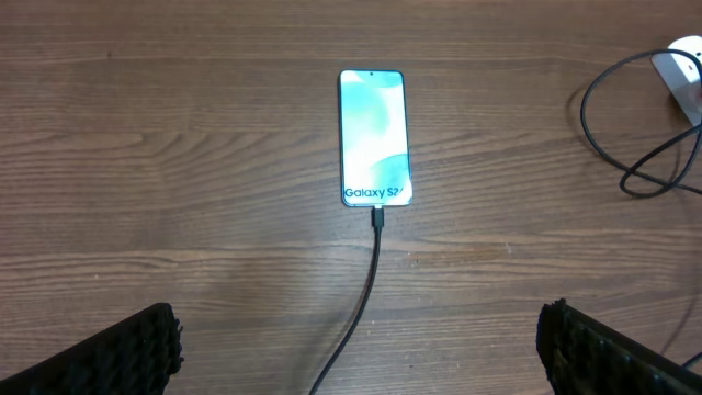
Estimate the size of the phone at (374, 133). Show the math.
Actual span ~ 15.7 cm
Endpoints: (373, 71), (377, 206)
Apparent span = sqrt((377 - 373)**2 + (206 - 71)**2) = 135 px
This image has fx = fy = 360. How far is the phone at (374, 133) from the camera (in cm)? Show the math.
Depth = focal length * actual span / apparent span = 360 * 15.7 / 135 = 41.9 cm
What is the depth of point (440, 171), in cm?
40.5
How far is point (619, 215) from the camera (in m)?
0.421
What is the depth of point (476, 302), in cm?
38.1
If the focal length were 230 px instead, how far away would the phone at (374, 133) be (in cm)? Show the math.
Depth = focal length * actual span / apparent span = 230 * 15.7 / 135 = 26.7 cm
